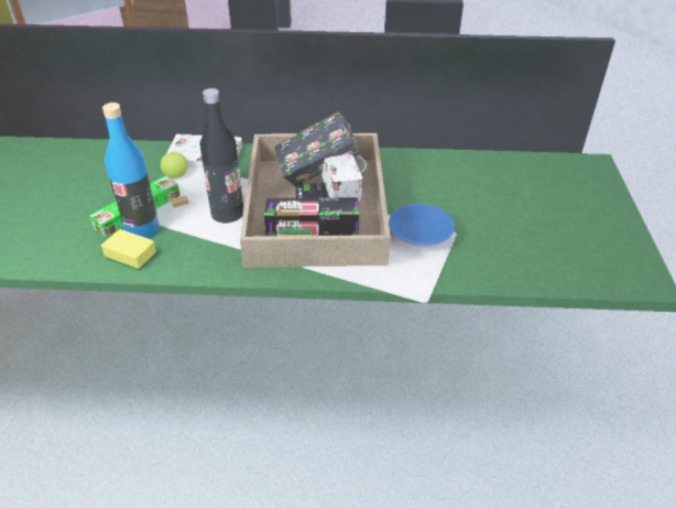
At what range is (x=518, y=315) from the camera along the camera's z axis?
6.849 feet

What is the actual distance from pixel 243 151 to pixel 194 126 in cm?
32.8

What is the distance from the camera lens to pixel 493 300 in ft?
4.172

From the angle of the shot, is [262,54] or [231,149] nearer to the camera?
[231,149]

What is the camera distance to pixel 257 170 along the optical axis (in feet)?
5.000

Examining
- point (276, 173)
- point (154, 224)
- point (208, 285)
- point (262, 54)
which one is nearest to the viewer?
point (208, 285)

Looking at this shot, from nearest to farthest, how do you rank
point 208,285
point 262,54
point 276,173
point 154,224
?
1. point 208,285
2. point 154,224
3. point 276,173
4. point 262,54

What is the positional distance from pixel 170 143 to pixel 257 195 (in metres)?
0.343

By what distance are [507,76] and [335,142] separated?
62.9 centimetres

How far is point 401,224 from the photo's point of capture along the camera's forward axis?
55.83 inches

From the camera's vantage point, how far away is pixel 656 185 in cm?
263.5

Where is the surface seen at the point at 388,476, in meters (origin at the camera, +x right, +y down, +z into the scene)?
(0.130, 0.576, 1.662)

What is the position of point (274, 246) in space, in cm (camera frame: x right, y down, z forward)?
(-12.7, -1.6, 128.4)

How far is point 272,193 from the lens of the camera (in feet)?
4.951

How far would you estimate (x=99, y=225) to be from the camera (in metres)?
1.380

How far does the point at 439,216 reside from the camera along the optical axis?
142.7cm

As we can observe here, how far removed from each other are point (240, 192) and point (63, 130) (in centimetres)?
84.2

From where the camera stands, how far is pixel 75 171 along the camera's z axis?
1583 millimetres

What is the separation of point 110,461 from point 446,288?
3.382 ft

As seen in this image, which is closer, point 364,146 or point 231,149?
point 231,149

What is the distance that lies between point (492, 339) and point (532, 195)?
0.641 meters

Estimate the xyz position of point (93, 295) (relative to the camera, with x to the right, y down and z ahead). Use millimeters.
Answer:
(-821, 140, 2146)
